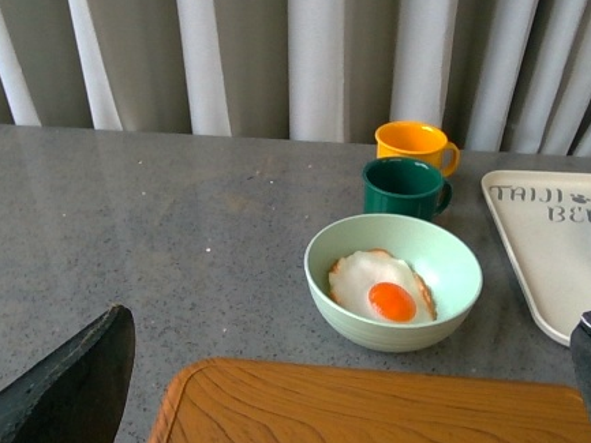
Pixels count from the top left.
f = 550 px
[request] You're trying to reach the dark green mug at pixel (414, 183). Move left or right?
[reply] Right, I think.
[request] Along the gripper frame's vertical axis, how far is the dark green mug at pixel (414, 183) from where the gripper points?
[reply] You'd move 17.1 cm down.
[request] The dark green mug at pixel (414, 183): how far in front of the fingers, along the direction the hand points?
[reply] 39.2 cm along the approach axis.
